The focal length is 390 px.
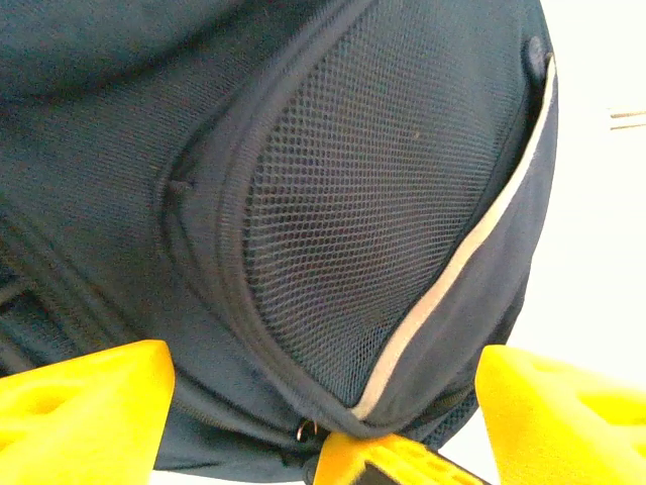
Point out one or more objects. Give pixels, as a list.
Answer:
- mesh pocket (373, 202)
- pale strip (474, 243)

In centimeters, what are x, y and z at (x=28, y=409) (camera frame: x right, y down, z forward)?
(-5.2, 3.0, 7.0)

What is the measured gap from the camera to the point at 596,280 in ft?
1.975

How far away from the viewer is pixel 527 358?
8.2 cm

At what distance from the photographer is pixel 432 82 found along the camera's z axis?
0.138 m

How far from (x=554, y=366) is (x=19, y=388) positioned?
10.1cm

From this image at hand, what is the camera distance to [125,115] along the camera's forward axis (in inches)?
4.39

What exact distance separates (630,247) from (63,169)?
721 mm

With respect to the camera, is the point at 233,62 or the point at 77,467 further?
the point at 233,62

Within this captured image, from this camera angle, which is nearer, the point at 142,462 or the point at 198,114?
the point at 142,462

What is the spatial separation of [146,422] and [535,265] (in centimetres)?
47.9

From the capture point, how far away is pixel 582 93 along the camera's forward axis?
0.526m

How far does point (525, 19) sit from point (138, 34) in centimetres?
17.2

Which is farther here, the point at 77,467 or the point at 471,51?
the point at 471,51

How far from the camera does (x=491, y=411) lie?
8.8 centimetres

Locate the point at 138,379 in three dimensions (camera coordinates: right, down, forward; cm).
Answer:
(-3.7, 2.8, 7.9)

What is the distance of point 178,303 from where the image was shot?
0.406ft

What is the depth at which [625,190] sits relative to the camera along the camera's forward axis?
611 mm
